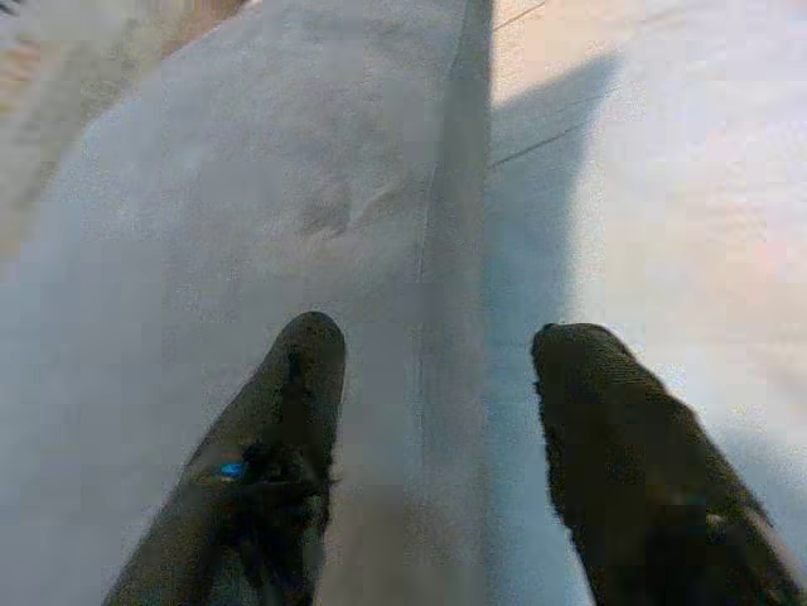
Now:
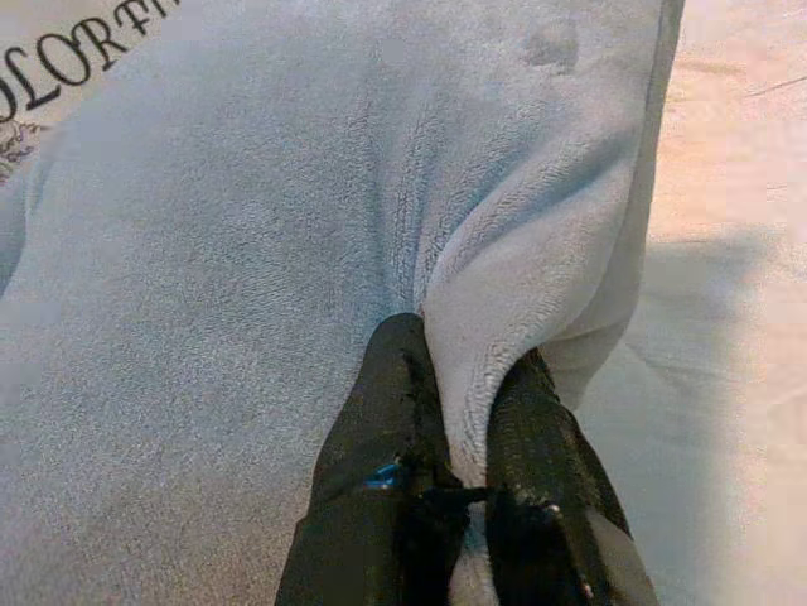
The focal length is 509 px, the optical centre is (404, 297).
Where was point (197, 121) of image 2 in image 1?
out of view
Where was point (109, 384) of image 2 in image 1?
out of view
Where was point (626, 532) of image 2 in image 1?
on the gripper
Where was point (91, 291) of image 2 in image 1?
out of view
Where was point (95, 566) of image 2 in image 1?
out of view
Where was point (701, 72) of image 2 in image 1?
out of view
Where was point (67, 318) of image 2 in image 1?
out of view
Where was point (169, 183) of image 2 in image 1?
out of view
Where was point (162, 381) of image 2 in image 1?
out of view
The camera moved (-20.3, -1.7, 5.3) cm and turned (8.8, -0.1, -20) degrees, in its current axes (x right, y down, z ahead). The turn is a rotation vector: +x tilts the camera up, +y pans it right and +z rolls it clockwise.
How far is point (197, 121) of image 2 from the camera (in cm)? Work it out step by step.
Same point in image 1: out of view, so can't triangulate
Estimated depth ≈ 11.5 cm
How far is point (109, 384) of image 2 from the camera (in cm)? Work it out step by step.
Same point in image 1: out of view, so can't triangulate
Estimated depth ≈ 9.1 cm
